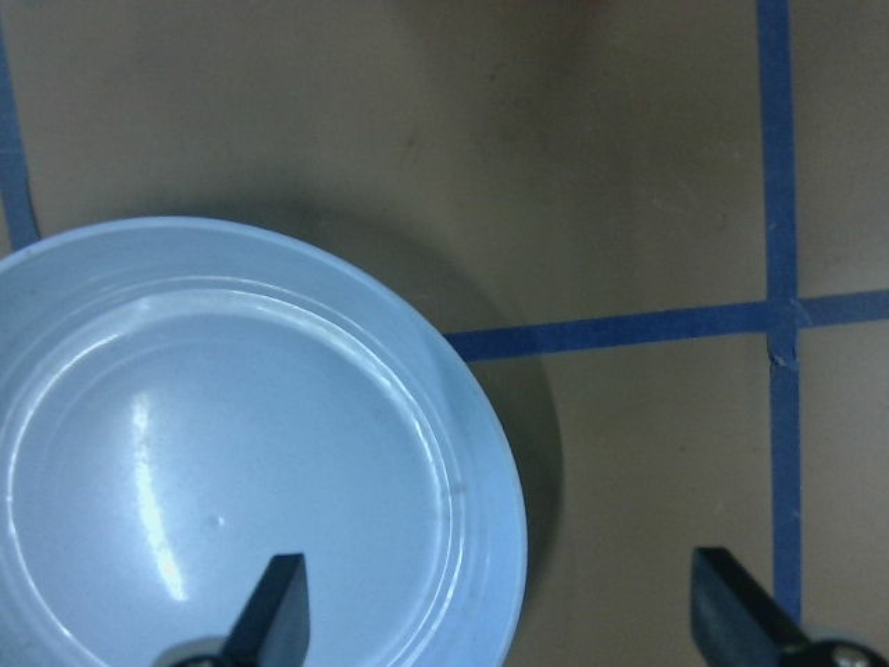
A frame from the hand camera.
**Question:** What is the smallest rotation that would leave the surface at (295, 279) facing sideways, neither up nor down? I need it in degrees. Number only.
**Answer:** 55

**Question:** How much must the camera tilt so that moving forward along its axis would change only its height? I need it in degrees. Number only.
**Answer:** 9

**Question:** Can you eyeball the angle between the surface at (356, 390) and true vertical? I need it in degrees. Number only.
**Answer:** 84

